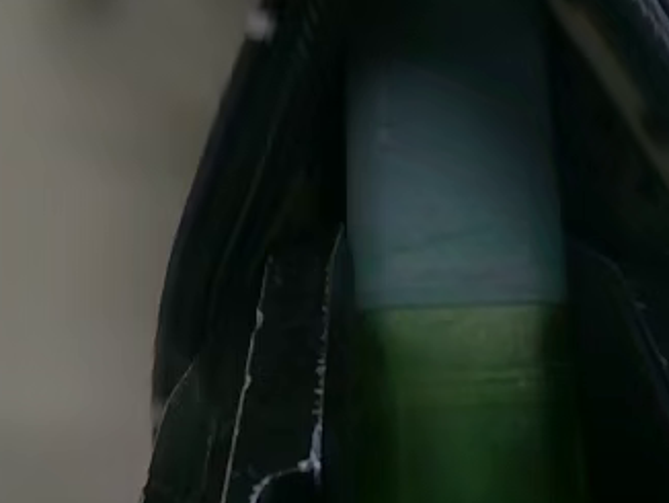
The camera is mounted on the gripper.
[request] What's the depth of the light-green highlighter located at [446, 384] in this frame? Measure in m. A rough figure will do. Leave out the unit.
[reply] 0.08
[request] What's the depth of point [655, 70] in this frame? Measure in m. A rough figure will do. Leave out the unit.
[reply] 0.07
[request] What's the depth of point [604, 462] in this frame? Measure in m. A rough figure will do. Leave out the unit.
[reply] 0.07
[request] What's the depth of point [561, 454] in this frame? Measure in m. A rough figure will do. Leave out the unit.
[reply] 0.08
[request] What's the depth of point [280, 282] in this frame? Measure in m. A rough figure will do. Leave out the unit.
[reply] 0.08
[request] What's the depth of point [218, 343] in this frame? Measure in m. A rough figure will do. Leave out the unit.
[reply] 0.07
